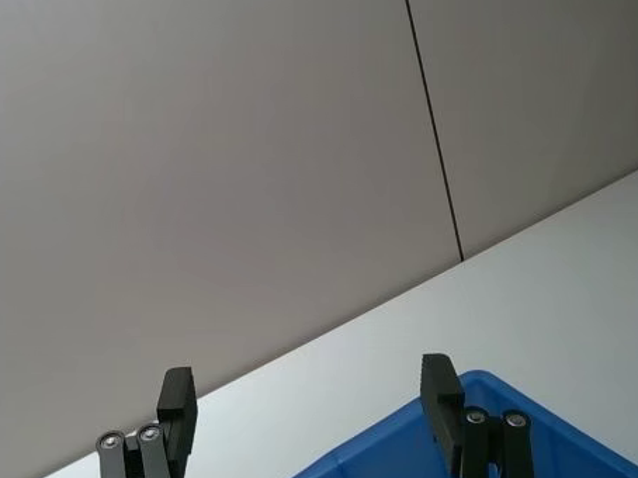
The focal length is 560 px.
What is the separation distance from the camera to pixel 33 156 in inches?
18.50

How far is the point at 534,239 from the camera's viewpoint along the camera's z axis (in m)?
0.710

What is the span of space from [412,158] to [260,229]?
202 mm

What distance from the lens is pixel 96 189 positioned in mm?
501

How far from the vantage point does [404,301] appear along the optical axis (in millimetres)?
663

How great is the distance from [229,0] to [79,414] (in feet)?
1.419

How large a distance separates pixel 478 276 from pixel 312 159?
9.57 inches

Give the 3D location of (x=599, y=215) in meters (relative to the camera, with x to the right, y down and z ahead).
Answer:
(0.353, -0.031, 0.723)

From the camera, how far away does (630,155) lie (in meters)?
0.813

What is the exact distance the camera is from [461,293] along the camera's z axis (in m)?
0.646

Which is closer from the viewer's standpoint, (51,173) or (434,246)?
(51,173)

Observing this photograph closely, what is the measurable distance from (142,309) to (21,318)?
111mm

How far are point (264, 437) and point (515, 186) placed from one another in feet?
1.475

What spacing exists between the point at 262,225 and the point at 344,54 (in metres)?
0.204

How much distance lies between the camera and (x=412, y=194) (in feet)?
2.184

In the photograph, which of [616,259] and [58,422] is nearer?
[58,422]

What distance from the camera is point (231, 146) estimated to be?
21.68 inches

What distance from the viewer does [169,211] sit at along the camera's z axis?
538mm

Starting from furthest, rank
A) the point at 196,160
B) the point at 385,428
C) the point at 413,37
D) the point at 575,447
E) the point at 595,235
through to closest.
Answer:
1. the point at 595,235
2. the point at 413,37
3. the point at 196,160
4. the point at 385,428
5. the point at 575,447

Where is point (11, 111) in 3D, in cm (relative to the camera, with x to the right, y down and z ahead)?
(-26.6, -11.0, 45.3)

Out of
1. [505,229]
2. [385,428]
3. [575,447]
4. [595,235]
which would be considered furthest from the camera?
[505,229]

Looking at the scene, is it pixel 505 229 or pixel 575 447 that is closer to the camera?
pixel 575 447

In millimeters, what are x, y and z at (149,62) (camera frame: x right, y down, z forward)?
(-158, -164, 495)
